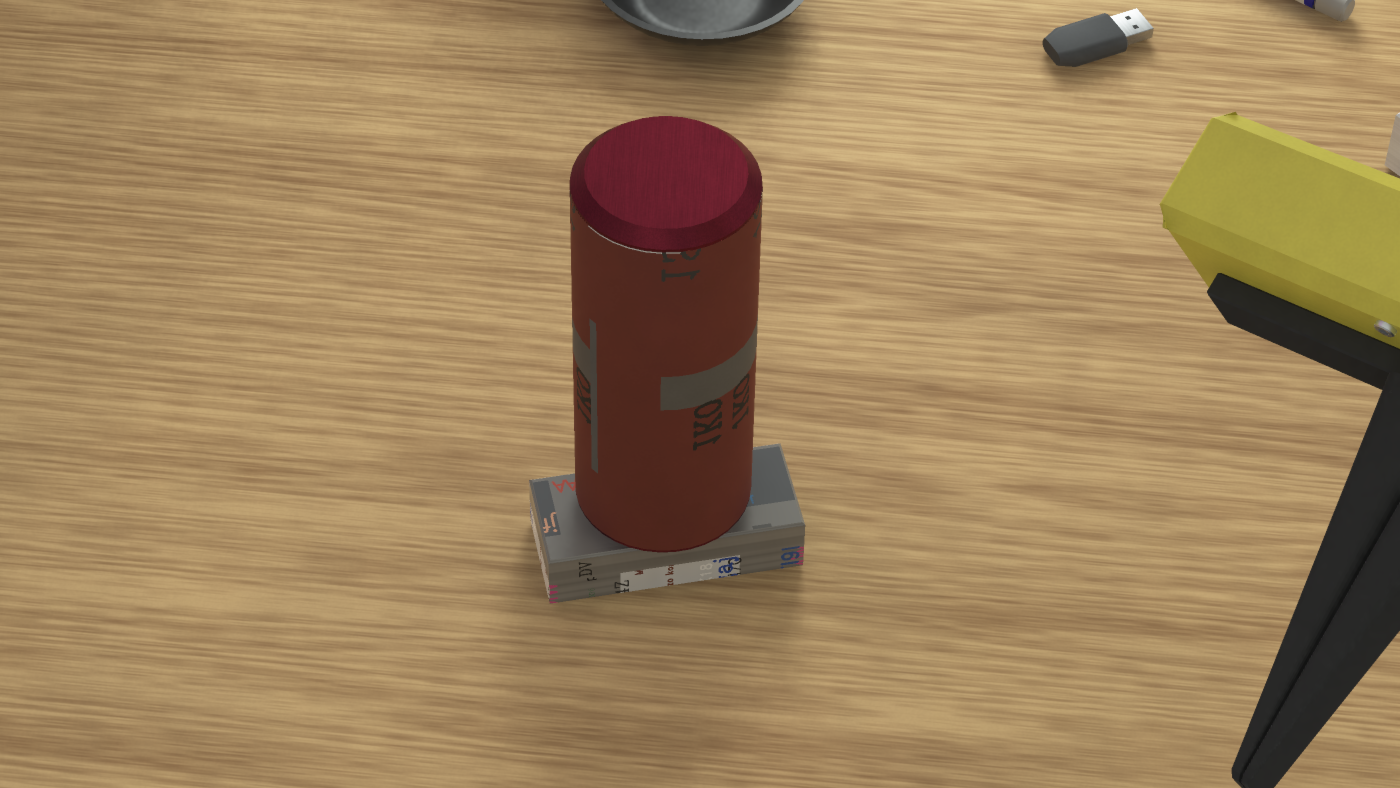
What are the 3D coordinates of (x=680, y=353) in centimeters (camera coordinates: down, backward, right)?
(-1.1, -93.6, -0.5)

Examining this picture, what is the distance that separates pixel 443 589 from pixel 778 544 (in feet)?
0.336

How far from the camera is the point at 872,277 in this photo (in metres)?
1.112

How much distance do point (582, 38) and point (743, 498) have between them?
0.251 m

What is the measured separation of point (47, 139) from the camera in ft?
3.778

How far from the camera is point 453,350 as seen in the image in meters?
1.086

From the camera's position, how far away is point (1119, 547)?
3.391 feet

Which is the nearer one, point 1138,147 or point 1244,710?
point 1244,710

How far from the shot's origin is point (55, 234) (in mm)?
1120

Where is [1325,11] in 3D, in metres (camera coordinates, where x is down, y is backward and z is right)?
(-0.137, -1.201, 0.223)

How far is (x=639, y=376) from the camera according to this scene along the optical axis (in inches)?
37.13

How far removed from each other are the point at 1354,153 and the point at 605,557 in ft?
1.061

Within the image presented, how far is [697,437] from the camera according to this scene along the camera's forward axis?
0.963 m

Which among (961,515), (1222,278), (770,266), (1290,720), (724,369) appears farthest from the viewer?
(770,266)

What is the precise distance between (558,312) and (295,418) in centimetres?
9.5

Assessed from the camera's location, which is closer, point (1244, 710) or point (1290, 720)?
point (1290, 720)

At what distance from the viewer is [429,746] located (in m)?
0.978

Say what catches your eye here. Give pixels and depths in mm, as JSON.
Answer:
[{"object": "plug", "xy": [1096, 38], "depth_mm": 1183}]
